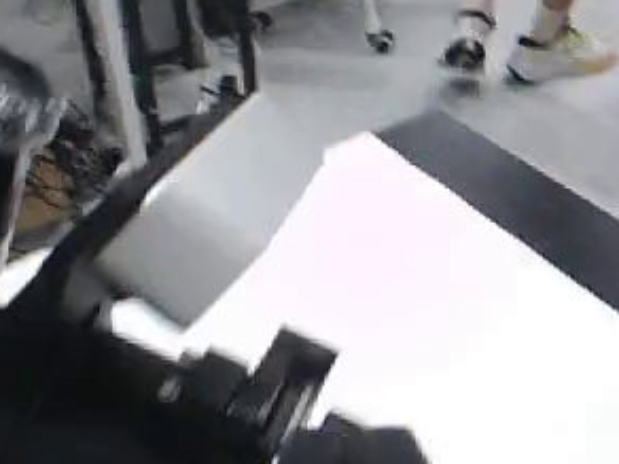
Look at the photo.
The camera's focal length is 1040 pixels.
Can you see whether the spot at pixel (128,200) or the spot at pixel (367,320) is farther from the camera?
spot at pixel (367,320)

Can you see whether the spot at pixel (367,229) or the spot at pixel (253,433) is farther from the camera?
spot at pixel (367,229)

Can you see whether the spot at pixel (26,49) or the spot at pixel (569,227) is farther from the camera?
spot at pixel (26,49)

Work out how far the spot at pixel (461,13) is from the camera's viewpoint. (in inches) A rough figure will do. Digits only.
96

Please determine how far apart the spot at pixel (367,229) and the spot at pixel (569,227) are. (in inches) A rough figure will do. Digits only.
6

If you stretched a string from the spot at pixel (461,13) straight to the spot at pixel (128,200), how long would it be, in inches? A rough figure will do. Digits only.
92

